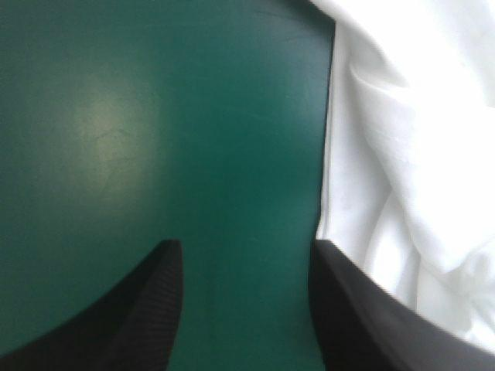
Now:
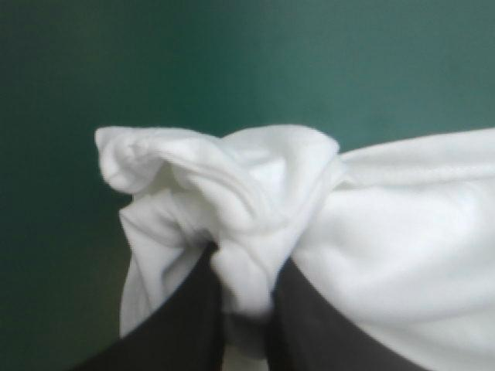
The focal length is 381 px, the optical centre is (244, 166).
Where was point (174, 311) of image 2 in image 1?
on the gripper
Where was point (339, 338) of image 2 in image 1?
on the gripper
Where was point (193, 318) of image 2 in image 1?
on the gripper
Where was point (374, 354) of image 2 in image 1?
on the gripper
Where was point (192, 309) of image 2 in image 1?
on the gripper
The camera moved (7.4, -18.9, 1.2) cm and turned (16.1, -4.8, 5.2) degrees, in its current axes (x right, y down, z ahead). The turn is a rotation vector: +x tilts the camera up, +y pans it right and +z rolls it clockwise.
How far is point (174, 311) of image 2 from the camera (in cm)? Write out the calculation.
Match in image 1: it moves with the camera, so can't triangulate
Estimated depth ≈ 7.7 cm
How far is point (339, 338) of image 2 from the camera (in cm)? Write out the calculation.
Match in image 1: it moves with the camera, so can't triangulate
Estimated depth ≈ 6.8 cm
